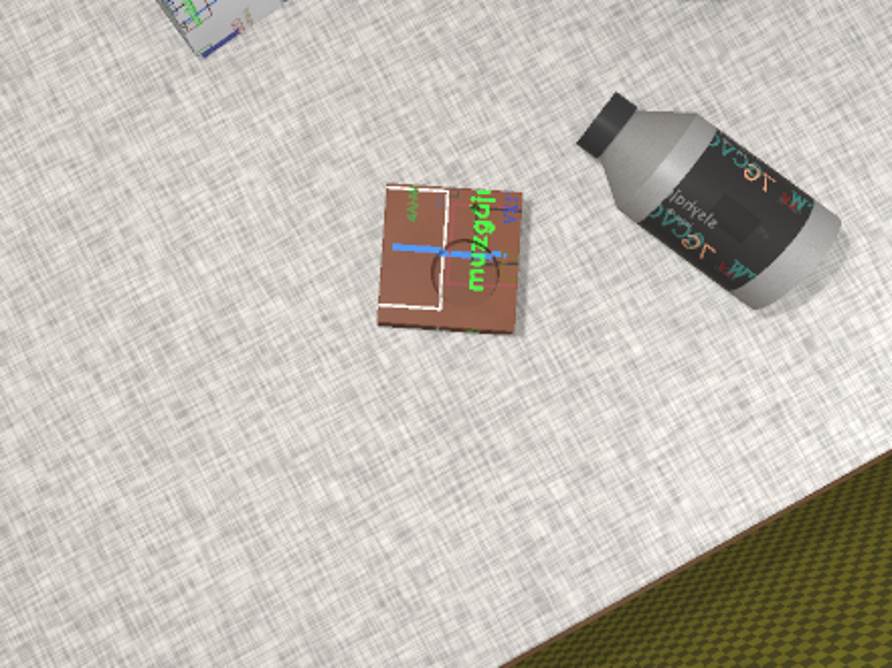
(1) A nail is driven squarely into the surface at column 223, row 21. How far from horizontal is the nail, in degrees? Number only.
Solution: 0
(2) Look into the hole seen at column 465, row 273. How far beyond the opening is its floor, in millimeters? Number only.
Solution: 7
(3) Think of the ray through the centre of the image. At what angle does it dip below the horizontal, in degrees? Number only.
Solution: 83
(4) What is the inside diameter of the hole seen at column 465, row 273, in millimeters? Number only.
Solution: 34
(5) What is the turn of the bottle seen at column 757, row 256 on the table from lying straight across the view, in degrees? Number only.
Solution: 37
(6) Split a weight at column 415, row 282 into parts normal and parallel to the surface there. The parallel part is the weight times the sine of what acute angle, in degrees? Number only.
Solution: 0
